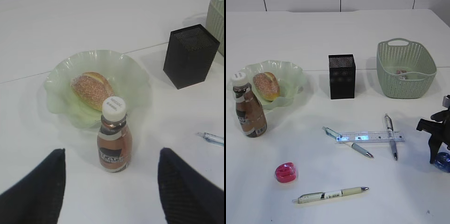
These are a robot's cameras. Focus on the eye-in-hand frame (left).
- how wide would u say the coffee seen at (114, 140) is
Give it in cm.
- Approx. 5.1 cm
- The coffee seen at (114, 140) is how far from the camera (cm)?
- Approx. 33.0 cm
